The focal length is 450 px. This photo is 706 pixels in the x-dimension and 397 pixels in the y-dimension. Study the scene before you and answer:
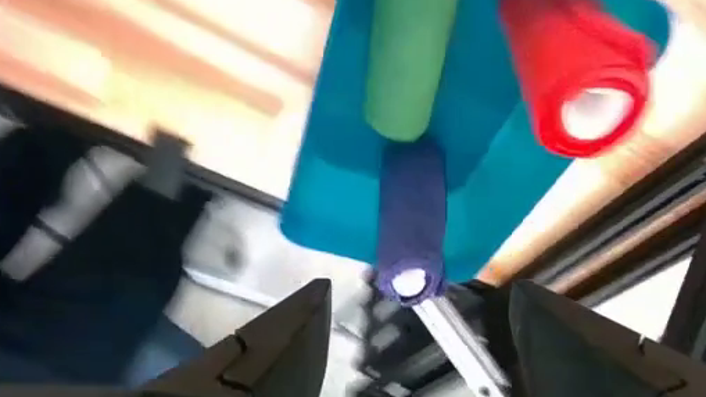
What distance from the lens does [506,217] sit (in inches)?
9.68

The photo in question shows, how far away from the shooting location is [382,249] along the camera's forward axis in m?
0.24

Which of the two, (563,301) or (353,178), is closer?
(563,301)

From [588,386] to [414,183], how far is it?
0.663ft

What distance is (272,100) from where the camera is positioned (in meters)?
0.28

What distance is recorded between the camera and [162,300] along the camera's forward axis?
69.3 cm

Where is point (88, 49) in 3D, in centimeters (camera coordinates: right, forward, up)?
(-15.2, 27.2, 8.5)

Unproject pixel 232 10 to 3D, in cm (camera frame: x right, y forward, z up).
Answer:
(-6.3, 24.7, 9.9)

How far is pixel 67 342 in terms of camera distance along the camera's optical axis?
1.902 feet

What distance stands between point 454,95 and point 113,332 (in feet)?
1.90

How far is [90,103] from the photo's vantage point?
0.977ft

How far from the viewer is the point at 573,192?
1.016 ft

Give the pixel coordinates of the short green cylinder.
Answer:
[407, 52]

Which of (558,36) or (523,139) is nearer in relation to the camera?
(558,36)

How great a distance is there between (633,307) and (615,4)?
28.9 centimetres

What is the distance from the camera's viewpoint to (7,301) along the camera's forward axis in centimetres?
57.3

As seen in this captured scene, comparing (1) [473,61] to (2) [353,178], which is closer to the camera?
(1) [473,61]

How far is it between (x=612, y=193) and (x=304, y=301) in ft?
0.95
